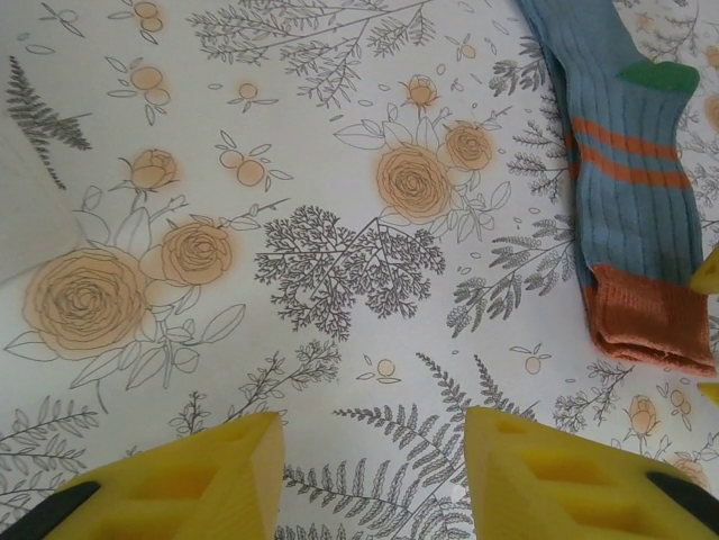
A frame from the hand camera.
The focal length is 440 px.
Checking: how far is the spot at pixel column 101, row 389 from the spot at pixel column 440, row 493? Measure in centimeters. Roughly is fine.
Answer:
13 cm.
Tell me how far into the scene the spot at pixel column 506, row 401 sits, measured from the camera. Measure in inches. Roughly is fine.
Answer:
8 in.
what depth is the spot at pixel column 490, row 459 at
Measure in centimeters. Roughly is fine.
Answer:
7 cm.
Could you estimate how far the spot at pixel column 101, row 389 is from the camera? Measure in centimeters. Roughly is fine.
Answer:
15 cm.
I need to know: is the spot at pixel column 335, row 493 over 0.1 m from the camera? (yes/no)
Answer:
Yes.
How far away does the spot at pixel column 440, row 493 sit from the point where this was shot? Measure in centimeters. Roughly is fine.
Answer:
18 cm.
